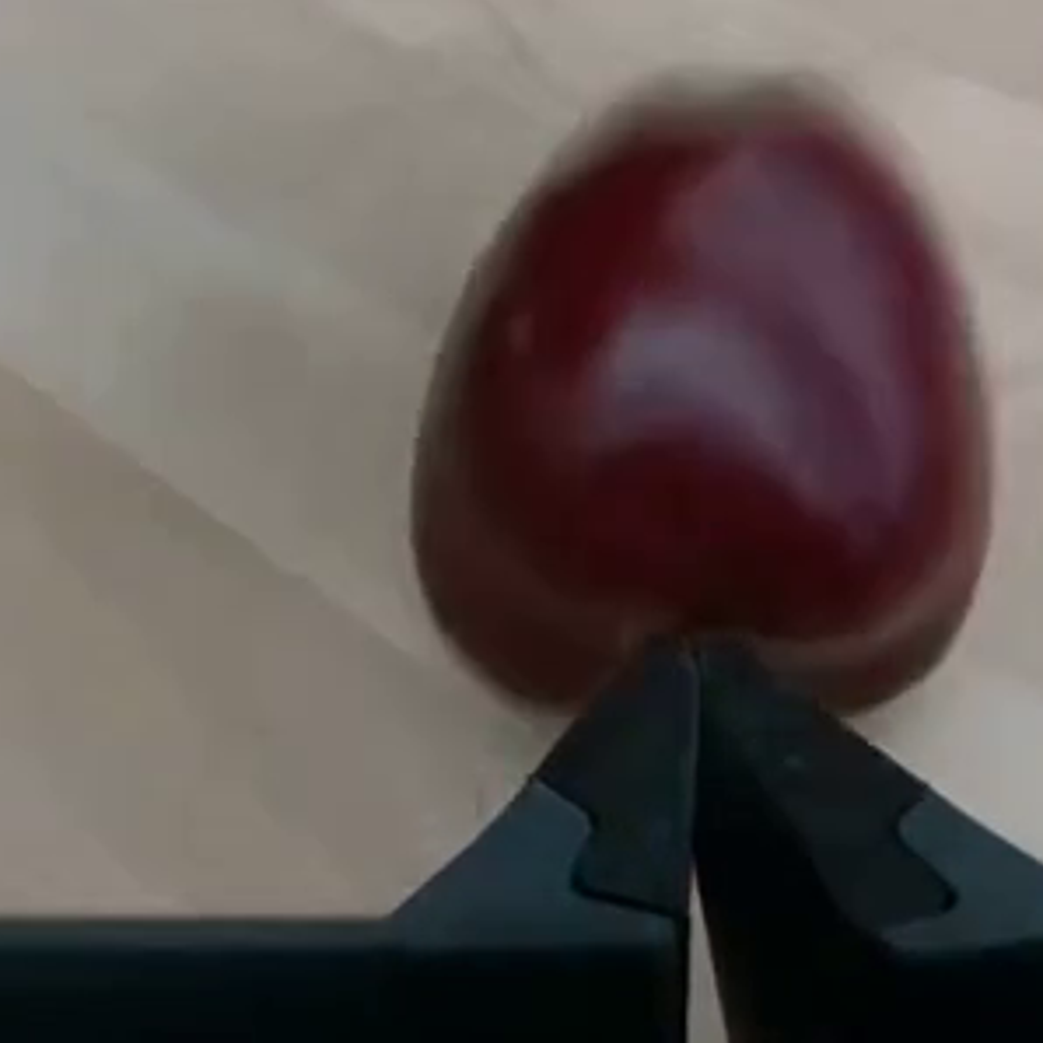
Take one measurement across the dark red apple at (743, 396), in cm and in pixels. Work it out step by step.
True size ≈ 7.6 cm
Edge pixels: (430, 389), (980, 402)
Size in pixels = √((980 − 430)² + (402 − 389)²) = 550 px
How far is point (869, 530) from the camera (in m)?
0.142
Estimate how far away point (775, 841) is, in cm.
7.5
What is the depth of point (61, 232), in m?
0.220
